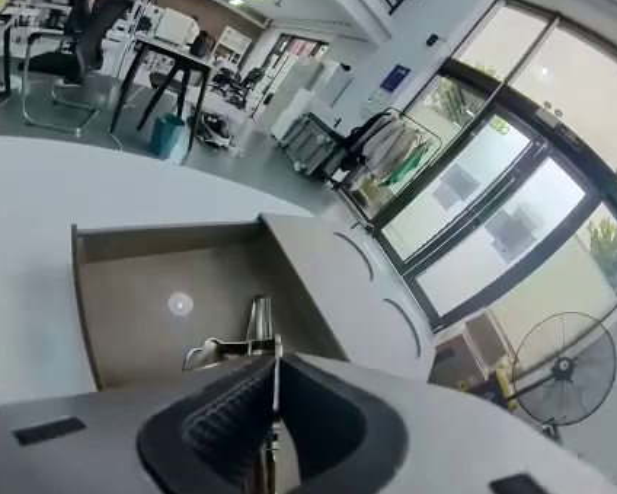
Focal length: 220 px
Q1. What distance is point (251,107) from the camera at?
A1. ~4.93 meters

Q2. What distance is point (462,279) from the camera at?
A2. ~2.48 meters

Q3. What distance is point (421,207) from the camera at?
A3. ~2.92 meters

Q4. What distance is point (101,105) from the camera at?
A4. ~1.26 meters

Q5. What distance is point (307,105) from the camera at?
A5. ~3.51 meters

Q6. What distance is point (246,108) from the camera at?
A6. ~5.09 meters

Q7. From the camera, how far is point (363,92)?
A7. ~3.27 meters

